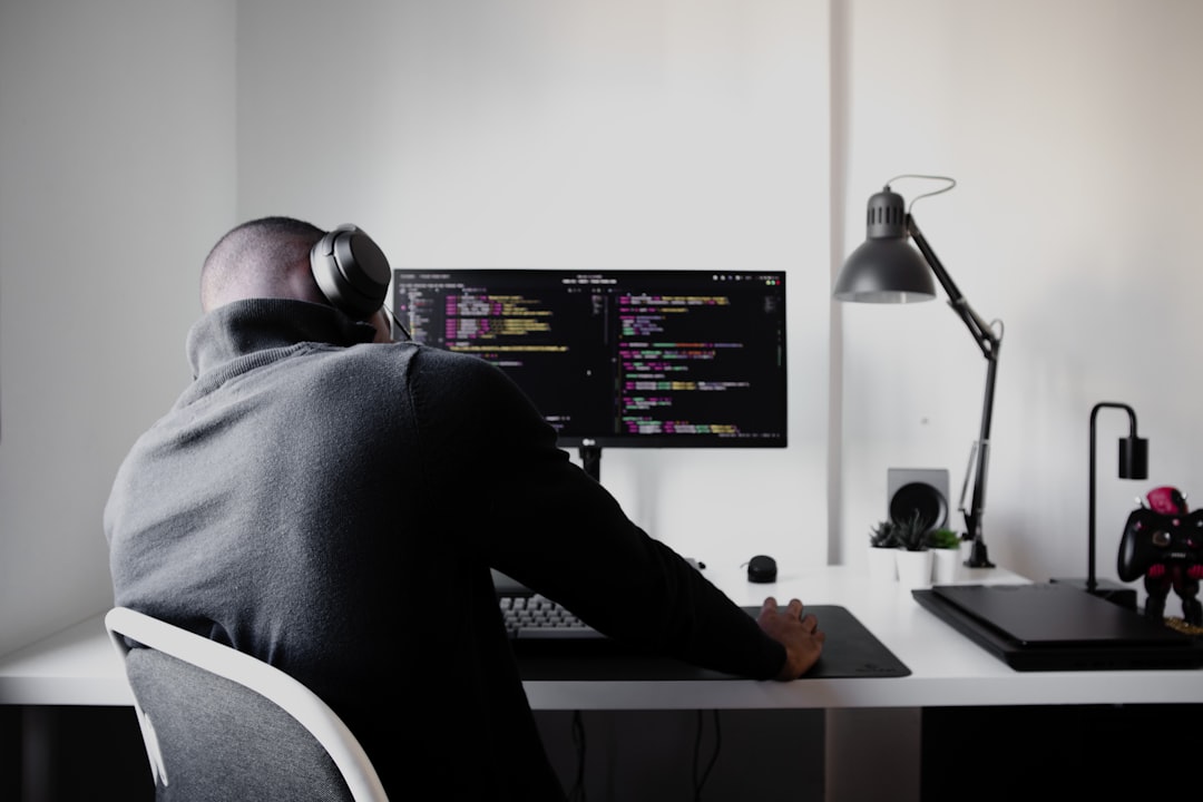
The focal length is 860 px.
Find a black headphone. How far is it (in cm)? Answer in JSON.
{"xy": [350, 272], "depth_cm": 92.5}
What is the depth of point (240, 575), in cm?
72.7
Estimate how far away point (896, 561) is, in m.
1.413
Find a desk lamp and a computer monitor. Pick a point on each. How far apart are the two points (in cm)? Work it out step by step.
Desk lamp: pixel (916, 284), depth ≈ 140.2 cm
Computer monitor: pixel (620, 349), depth ≈ 151.3 cm
Difference in the image plane ≈ 48.8 cm
Depth difference = 151.3 − 140.2 = 11.1 cm
Straight-line distance = √(difference in the image plane² + depth difference²) = √(48.8² + 11.1²) = 50.0 cm
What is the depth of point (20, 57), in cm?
113.5
